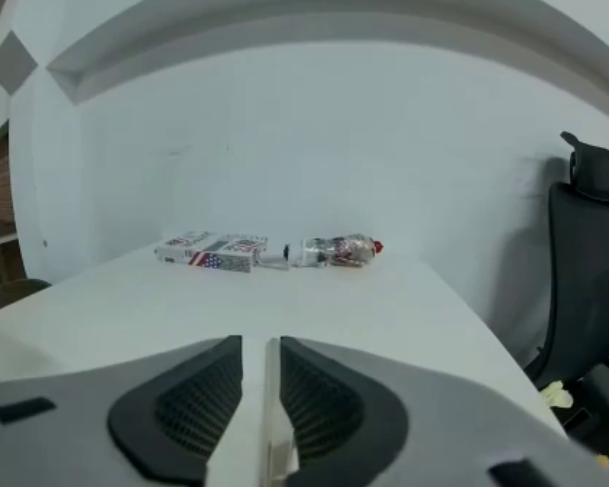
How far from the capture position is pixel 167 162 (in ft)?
1.86

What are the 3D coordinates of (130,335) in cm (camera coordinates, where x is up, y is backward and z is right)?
(-12.9, -22.2, -22.4)

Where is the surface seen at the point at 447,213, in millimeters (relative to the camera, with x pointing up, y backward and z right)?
(77, -553, 386)

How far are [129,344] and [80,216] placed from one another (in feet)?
2.96

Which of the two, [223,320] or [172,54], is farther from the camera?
[172,54]

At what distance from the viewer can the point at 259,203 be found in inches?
23.06

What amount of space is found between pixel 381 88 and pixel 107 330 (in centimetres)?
74.1

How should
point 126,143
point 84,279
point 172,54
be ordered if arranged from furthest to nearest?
point 126,143
point 172,54
point 84,279

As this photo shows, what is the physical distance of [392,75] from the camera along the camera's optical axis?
0.46 meters

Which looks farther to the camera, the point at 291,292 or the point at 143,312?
the point at 291,292

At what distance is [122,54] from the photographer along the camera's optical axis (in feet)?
1.48

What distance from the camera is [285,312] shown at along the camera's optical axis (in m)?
0.33

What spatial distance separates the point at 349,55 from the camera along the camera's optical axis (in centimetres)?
45.5

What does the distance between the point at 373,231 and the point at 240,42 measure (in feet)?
2.10

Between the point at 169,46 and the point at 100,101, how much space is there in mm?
370

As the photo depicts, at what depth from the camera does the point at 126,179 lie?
59.4cm

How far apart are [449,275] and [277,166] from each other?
1.886ft

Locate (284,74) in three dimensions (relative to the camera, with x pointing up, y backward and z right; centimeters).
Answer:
(44.0, -47.9, -3.5)

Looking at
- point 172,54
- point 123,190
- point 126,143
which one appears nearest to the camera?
point 172,54

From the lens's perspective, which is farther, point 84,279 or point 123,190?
point 123,190

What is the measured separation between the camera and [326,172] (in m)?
0.55

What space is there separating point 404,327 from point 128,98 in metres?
0.99

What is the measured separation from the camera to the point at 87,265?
27.45 inches
